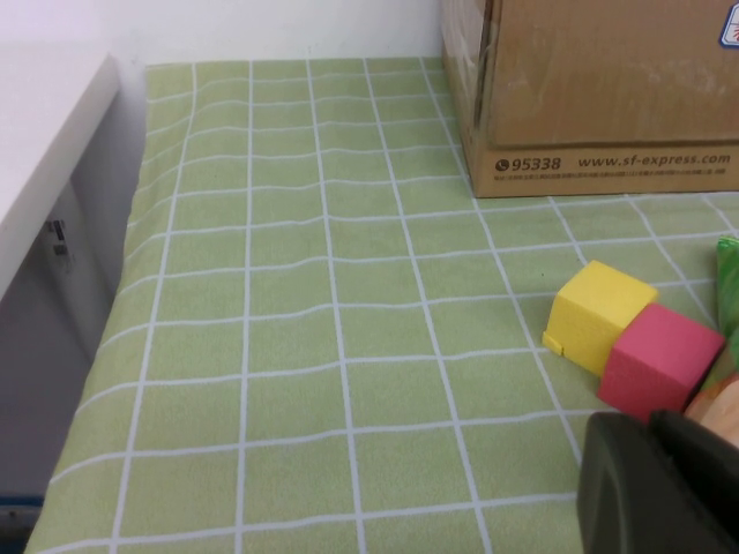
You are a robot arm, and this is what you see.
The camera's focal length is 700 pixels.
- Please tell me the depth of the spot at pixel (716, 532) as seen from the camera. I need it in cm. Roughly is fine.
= 8
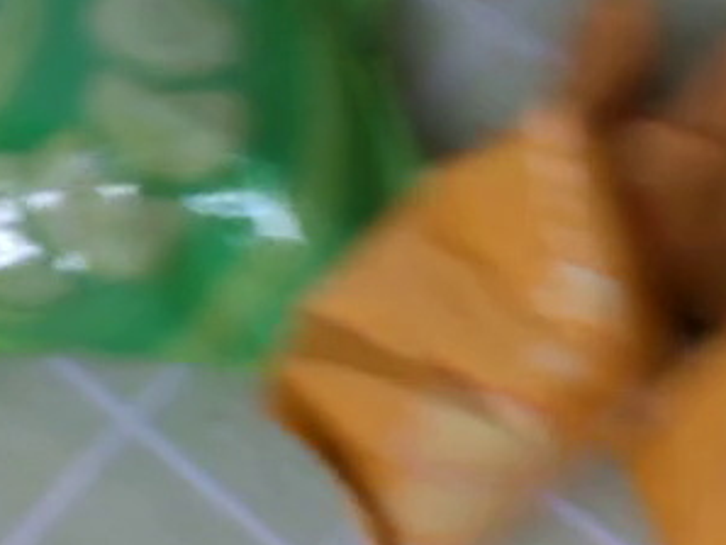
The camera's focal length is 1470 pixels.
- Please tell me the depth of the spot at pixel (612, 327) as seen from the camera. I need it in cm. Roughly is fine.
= 24
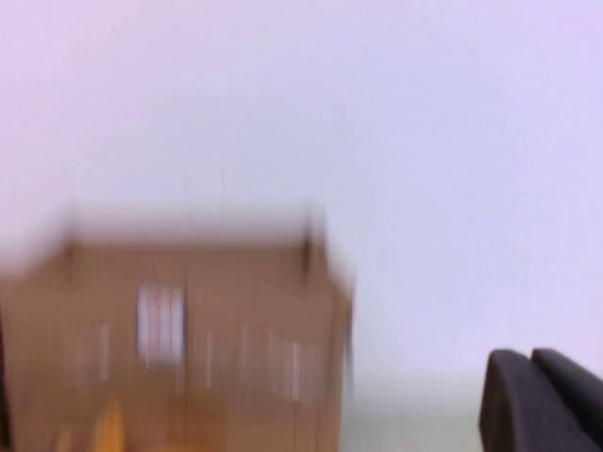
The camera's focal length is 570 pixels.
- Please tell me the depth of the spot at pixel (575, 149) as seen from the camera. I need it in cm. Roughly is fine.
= 65
